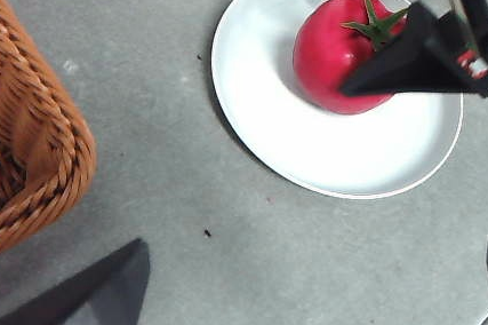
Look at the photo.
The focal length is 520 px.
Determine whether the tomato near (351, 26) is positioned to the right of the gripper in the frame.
Yes
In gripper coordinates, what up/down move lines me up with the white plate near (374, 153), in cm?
The gripper's vertical error to the white plate near (374, 153), expressed in its own frame, is 7.5 cm down.
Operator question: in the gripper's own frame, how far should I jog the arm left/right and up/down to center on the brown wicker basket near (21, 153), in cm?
You'd move 16.2 cm to the left and 4.2 cm down.
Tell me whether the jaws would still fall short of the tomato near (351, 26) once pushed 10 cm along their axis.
Yes
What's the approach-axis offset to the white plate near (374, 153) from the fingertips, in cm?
22.9 cm.
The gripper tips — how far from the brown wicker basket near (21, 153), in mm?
226 mm in a straight line.
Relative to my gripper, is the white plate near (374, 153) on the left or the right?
It's right for the white plate near (374, 153).
